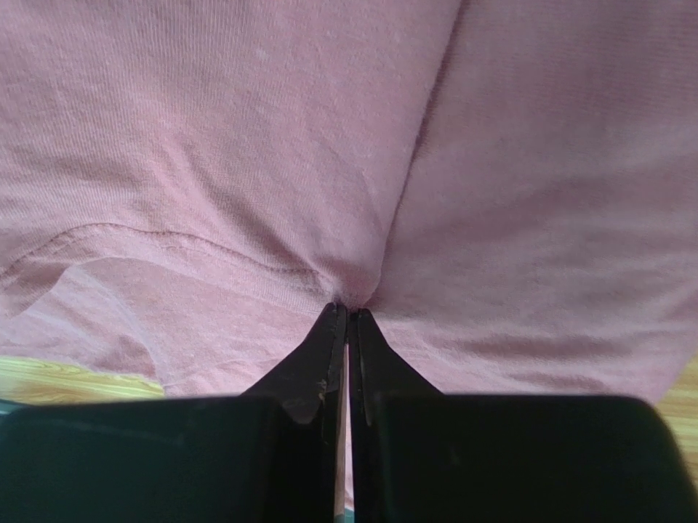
need distance the spot at (424, 264) to the spot at (446, 84)
Report lengths in inches.
Answer:
about 2.0 in
In this picture, how far from the camera is the spot at (537, 272), in inches?
Answer:
about 4.7 in
What's the spatial distance between the spot at (537, 272) and the spot at (377, 134), in inches?
Answer:
about 2.1 in
I'm checking: the spot at (446, 84) further than 2.8 in from the camera? Write 1 for yes and 0 for no.
Answer:
1
Please report the distance between the lens and the spot at (424, 264). Report lengths in inches.
Answer:
about 5.1 in
Please tell me the depth of the spot at (454, 164) as seen from the camera. Report lengths in inches.
Answer:
about 4.2 in
